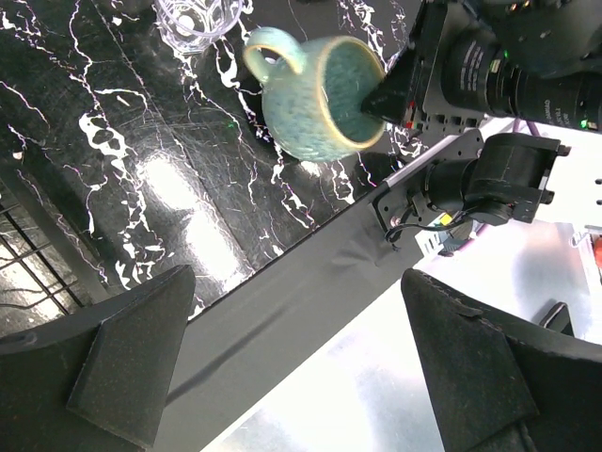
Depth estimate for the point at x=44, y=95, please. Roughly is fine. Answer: About 29 cm from the camera.
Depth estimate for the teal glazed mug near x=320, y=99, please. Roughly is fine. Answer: About 28 cm from the camera.
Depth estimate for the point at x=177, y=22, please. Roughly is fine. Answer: About 33 cm from the camera.
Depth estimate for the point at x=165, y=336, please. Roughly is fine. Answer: About 12 cm from the camera.
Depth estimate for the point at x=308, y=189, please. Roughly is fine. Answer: About 40 cm from the camera.
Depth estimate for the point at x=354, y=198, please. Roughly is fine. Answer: About 43 cm from the camera.
